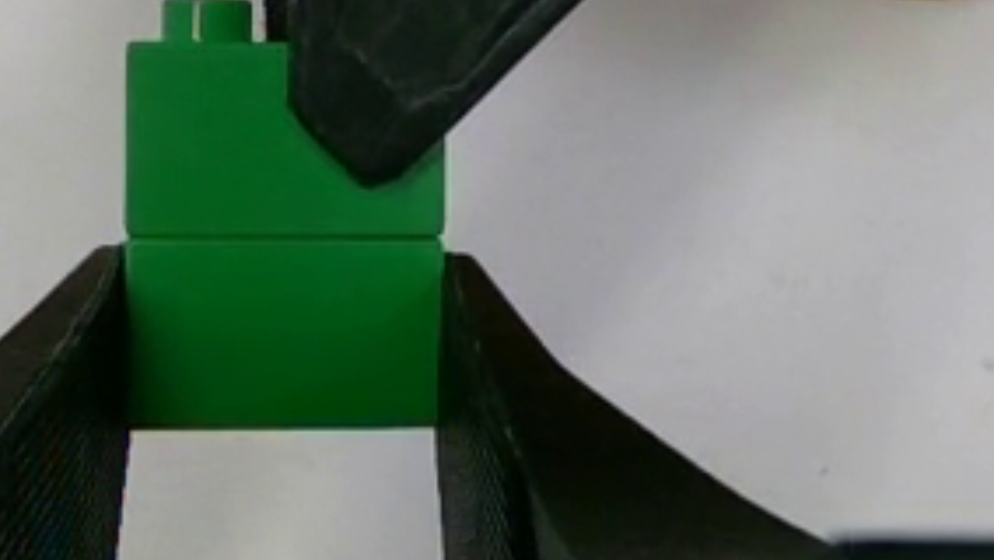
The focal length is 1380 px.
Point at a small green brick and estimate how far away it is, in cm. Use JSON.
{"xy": [250, 334], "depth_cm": 13.3}
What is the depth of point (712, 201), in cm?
38.6
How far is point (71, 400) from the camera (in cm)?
10.8
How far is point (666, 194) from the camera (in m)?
0.386
